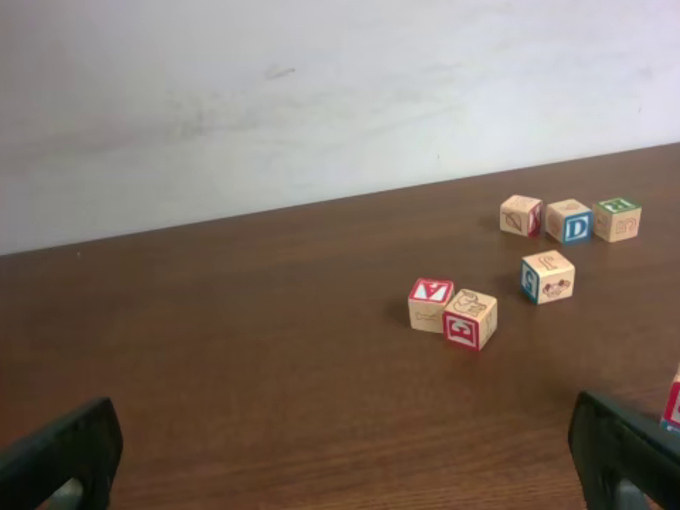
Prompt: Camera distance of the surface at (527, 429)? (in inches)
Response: 10.9 inches, roughly.

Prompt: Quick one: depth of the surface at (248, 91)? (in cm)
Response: Roughly 56.1 centimeters from the viewpoint.

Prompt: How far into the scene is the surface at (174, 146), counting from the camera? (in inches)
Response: Around 23.3 inches.

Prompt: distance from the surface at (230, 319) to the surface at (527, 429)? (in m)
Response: I'd say 0.267 meters.

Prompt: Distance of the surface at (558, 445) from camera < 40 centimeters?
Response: Yes.

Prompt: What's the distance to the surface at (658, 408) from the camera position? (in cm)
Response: I'd say 27.3 centimeters.

